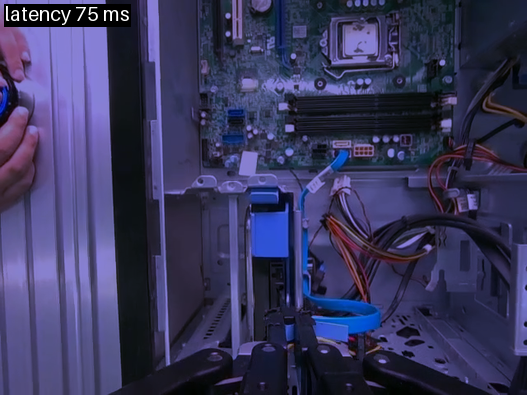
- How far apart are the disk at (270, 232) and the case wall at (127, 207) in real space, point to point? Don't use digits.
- eighty-two millimetres
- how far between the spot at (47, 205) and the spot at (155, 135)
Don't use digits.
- two hundred seventy-six millimetres
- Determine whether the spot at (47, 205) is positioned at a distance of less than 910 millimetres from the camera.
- yes
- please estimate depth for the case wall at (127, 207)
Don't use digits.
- one hundred eighty-two millimetres
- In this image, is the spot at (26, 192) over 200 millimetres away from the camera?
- yes
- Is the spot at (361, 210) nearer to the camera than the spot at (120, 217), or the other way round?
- the spot at (120, 217)
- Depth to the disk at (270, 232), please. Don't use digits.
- one hundred ninety-one millimetres
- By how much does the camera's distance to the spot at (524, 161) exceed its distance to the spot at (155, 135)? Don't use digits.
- one hundred six millimetres
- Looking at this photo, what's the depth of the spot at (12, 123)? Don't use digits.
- three hundred forty-nine millimetres
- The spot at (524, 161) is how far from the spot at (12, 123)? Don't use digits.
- five hundred twelve millimetres
